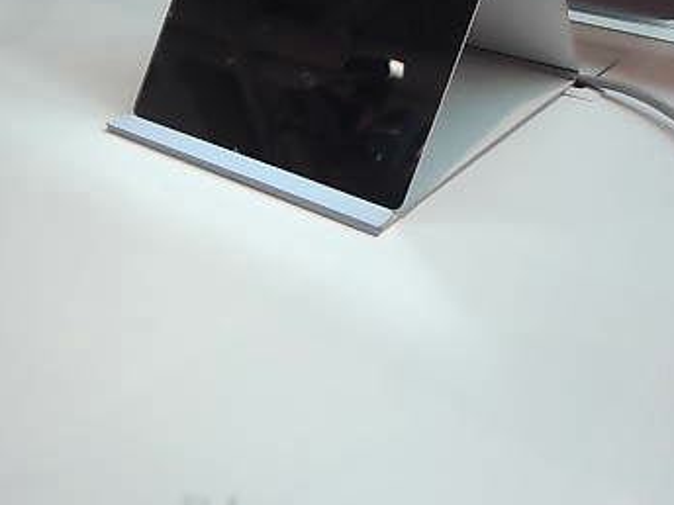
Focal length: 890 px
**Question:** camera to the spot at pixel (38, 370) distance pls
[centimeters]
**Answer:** 33

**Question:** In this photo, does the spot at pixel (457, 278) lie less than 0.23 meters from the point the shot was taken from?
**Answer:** No

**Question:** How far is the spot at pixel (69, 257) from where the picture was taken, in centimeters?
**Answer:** 40

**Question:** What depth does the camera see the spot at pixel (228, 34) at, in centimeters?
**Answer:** 51

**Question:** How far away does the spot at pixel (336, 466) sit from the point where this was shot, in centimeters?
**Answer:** 30

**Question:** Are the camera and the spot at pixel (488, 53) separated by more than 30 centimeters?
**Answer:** Yes

